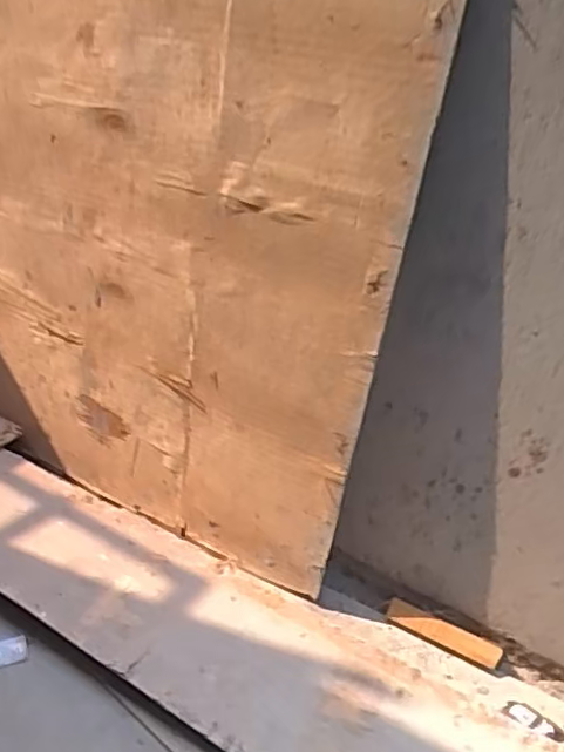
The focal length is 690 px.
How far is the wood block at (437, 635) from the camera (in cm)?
143.0
